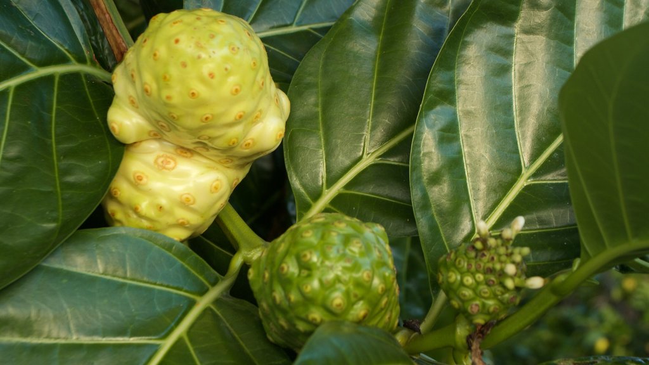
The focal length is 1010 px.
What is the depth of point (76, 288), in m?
0.39
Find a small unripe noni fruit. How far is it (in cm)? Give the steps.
Pixel: (324, 278)
Opposite edges: (255, 297), (392, 260)
Size in pixels = √((392 - 255)² + (297 - 260)²) = 142 px
Actual size ≈ 5.3 cm
Distance = focal length · actual size / size in pixels = 1010 · 5.3 / 142 = 37.7 cm
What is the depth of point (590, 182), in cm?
36.1
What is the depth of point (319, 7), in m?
0.51
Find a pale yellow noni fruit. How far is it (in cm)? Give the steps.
Pixel: (199, 88)
Opposite edges: (119, 63), (287, 116)
Size in pixels = √((287 - 119)² + (116 - 63)²) = 176 px
Actual size ≈ 6.6 cm
Distance = focal length · actual size / size in pixels = 1010 · 6.6 / 176 = 37.9 cm
